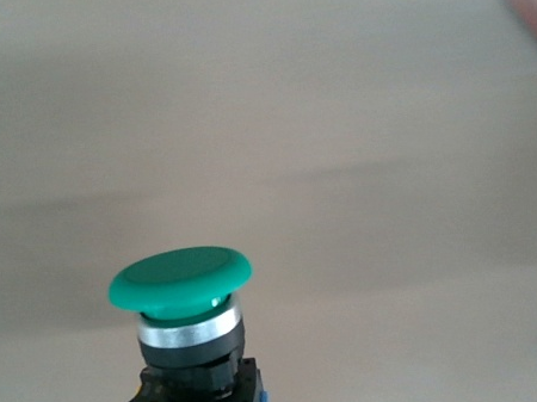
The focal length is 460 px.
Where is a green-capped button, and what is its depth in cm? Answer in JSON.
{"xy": [179, 283], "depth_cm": 11.8}
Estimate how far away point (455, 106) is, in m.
0.231
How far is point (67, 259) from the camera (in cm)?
24.7
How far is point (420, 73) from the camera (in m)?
0.221
